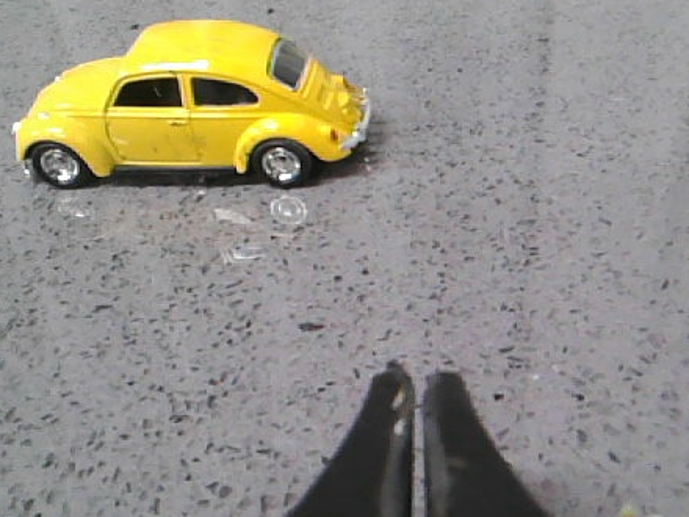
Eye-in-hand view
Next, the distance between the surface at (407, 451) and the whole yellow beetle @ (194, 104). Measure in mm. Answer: 164 mm.
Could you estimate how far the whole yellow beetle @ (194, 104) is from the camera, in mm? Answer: 231 mm.
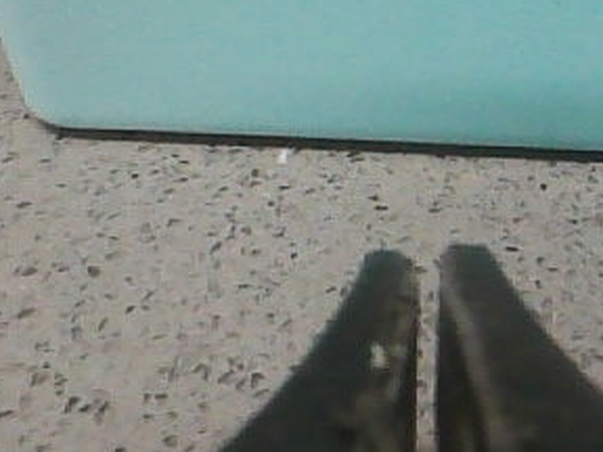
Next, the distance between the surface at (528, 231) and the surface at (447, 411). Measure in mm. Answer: 98 mm.
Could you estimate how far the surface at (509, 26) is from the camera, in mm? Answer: 182 mm.
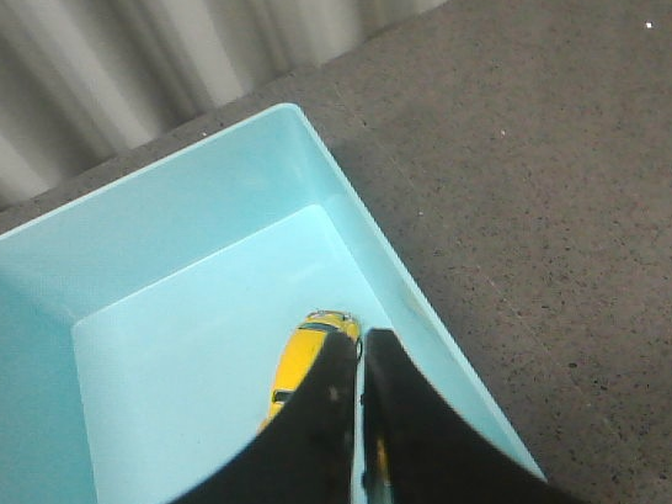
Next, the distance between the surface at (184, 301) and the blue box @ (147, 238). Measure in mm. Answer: 55 mm.
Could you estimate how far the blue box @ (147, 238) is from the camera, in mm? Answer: 447 mm.
